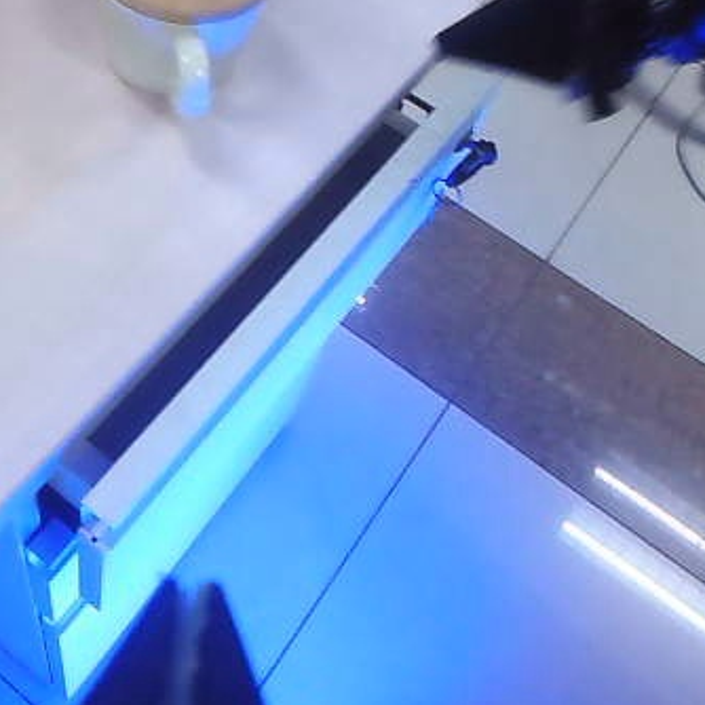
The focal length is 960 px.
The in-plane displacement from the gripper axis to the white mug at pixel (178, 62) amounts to 4.9 centimeters left and 9.1 centimeters down.
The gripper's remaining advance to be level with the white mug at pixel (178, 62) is 40.4 centimeters.
